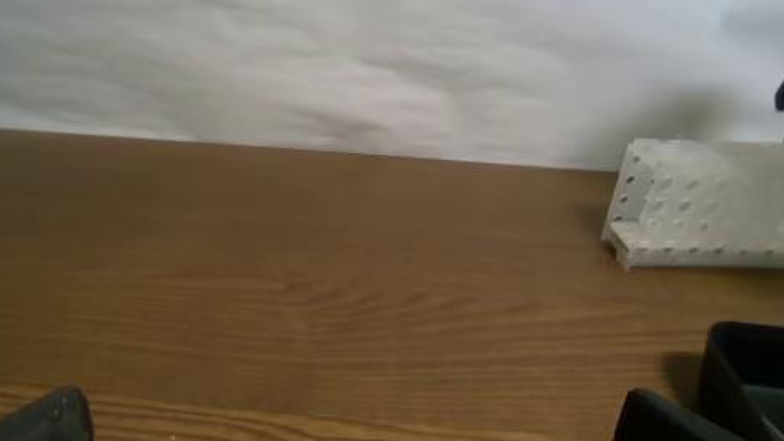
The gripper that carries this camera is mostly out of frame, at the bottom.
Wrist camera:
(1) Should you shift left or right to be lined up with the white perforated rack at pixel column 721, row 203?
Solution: Right
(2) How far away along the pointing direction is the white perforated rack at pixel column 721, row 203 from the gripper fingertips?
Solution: 33.2 cm
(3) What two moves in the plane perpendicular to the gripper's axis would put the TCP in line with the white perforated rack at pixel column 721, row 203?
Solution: Right: 27.2 cm; down: 10.1 cm
